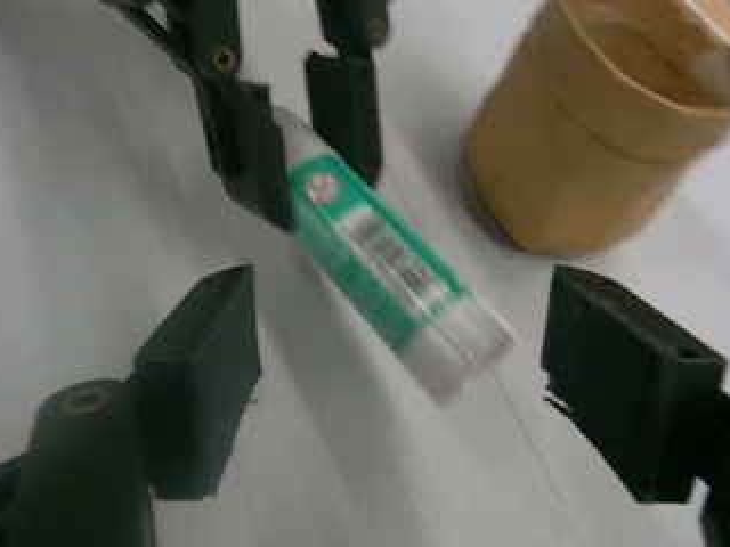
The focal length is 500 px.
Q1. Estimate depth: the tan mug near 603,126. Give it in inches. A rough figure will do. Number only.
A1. 6

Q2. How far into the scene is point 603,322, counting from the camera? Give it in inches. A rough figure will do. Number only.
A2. 3

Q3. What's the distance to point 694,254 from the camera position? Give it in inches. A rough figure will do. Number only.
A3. 9

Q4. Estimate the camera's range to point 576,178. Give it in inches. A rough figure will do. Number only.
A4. 7

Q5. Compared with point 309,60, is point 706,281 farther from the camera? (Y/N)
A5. Y

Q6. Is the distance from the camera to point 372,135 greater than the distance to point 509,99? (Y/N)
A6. N

